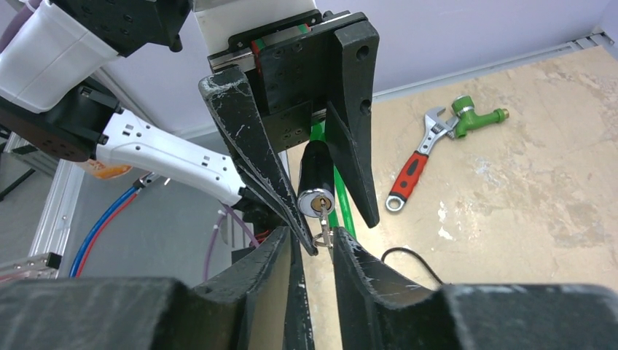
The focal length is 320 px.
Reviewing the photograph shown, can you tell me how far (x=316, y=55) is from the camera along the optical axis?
6.53 inches

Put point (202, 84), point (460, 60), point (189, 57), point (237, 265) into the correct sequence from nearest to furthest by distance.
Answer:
point (237, 265)
point (202, 84)
point (189, 57)
point (460, 60)

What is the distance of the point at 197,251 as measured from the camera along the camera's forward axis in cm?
60.2

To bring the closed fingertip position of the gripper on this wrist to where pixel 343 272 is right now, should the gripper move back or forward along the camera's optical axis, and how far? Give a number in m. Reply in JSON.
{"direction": "back", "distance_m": 0.056}

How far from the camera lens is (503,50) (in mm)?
724

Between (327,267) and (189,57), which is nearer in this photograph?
(327,267)

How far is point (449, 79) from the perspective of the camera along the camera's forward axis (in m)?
0.717

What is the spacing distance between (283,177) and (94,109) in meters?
0.336

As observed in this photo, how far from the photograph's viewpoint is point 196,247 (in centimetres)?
60.6

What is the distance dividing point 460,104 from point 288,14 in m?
0.558

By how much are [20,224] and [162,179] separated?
1.789 meters

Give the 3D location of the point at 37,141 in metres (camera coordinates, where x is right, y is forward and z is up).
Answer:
(-0.327, 0.368, 0.044)

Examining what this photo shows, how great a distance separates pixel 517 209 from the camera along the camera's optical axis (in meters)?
0.529

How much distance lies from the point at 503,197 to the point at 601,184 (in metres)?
0.156

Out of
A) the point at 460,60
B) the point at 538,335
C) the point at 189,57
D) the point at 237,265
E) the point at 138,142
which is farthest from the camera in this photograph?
the point at 460,60

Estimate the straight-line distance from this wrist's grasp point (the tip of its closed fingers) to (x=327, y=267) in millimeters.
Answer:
417

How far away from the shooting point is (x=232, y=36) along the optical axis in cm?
14.9

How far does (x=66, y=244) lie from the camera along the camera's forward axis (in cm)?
66.8

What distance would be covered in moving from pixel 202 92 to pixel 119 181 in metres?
0.714

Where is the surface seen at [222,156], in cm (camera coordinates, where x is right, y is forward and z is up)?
(-13.8, 47.2, 3.4)

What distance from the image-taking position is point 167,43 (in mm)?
228

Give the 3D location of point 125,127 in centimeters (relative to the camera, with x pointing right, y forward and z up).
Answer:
(-24.4, 40.5, 6.7)

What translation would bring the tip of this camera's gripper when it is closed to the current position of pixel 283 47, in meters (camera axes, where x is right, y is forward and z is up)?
(-0.013, 0.004, 0.090)

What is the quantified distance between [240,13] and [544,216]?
1.872 ft

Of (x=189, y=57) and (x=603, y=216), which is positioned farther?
(x=189, y=57)

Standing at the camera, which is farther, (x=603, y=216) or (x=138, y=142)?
(x=603, y=216)

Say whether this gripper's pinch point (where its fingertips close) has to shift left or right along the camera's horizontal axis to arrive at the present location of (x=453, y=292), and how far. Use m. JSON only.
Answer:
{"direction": "right", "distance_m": 0.016}
